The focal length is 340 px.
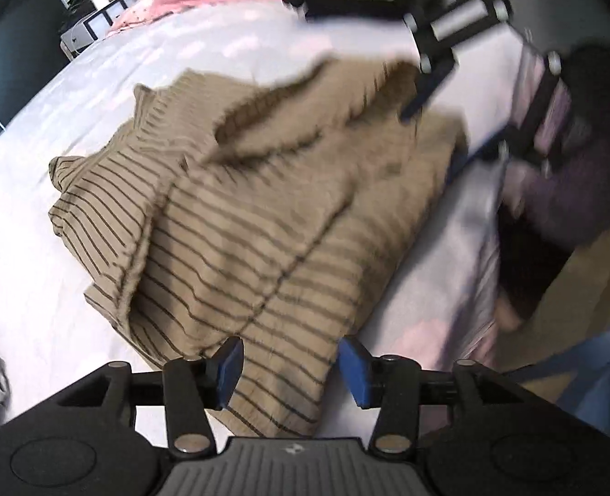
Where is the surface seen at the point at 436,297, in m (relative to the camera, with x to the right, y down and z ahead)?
(0.087, 0.032, 0.214)

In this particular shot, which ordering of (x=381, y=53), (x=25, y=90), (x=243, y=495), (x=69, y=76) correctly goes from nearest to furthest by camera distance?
(x=243, y=495)
(x=381, y=53)
(x=69, y=76)
(x=25, y=90)

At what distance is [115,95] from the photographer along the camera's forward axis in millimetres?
588

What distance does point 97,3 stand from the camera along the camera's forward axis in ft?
4.317

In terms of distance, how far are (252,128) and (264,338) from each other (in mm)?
186

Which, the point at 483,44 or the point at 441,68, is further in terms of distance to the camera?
the point at 483,44

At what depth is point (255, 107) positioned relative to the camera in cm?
29.1

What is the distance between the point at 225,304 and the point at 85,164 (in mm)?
316

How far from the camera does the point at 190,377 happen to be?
0.287ft

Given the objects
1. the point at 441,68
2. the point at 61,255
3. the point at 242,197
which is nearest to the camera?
the point at 441,68

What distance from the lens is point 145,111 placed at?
40.7 centimetres

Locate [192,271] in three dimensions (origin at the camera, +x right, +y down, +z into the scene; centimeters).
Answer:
(-7.6, 1.6, 22.2)

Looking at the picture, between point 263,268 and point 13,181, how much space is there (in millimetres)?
761

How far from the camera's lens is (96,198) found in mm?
316

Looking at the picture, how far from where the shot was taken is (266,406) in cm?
17.4

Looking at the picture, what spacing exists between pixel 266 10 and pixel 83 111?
0.468 m

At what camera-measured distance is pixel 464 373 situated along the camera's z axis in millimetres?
86

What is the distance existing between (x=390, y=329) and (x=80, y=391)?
180mm

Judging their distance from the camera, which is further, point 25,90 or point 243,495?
point 25,90

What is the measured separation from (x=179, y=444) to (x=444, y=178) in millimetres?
227

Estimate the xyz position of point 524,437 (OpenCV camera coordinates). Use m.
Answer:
(0.046, 0.038, 0.052)

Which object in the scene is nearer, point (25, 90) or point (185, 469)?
point (185, 469)

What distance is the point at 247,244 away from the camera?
0.733 ft
